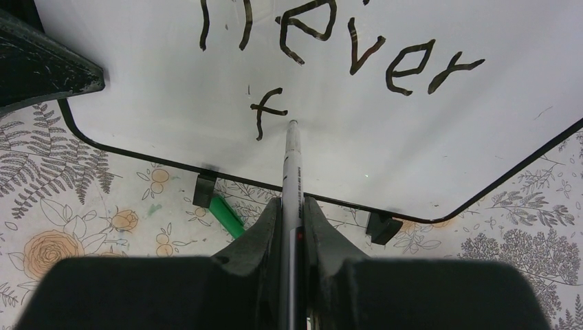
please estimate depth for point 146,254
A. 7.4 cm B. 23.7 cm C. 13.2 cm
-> B
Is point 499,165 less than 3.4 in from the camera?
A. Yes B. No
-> B
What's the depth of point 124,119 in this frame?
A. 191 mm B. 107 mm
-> A
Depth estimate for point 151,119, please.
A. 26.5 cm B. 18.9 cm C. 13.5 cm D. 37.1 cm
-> B
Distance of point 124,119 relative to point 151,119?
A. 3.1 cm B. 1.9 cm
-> B
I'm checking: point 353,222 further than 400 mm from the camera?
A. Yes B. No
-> B
